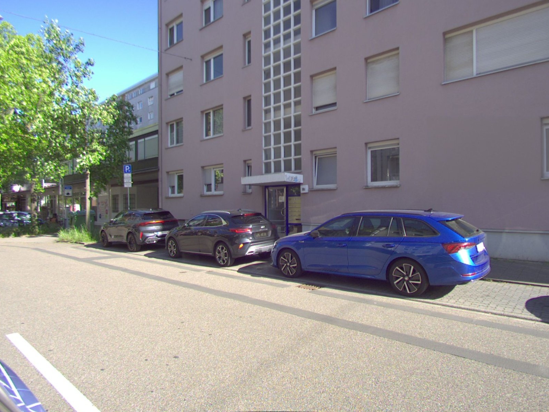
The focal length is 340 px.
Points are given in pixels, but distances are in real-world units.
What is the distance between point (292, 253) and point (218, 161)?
9.79 m

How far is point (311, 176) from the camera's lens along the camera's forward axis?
12774mm

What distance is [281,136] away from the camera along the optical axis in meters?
15.4

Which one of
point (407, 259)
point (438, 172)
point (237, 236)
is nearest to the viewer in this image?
point (407, 259)

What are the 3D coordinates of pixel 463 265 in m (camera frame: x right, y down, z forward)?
(3.01, 0.93, 5.45)

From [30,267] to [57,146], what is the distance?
31.3 ft

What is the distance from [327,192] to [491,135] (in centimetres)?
516

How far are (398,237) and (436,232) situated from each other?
2.10ft

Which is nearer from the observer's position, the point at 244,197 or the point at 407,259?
the point at 407,259

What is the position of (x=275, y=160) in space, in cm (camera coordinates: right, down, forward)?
(5, -181, 1400)

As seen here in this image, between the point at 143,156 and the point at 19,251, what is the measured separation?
13028mm

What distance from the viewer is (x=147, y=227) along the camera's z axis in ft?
41.7

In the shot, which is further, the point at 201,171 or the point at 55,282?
the point at 201,171

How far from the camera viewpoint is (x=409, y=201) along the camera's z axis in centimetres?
1024

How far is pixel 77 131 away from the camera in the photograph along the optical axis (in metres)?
17.6

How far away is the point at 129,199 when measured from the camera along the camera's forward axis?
28.4m

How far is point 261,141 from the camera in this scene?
14.5 meters

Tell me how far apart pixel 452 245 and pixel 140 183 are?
2408cm

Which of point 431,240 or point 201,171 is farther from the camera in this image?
point 201,171

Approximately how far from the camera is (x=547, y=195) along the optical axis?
318 inches

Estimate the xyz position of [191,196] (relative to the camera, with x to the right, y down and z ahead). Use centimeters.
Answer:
(-433, -46, 1785)

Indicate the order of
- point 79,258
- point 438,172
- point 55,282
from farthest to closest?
point 79,258, point 438,172, point 55,282

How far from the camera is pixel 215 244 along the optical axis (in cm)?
967
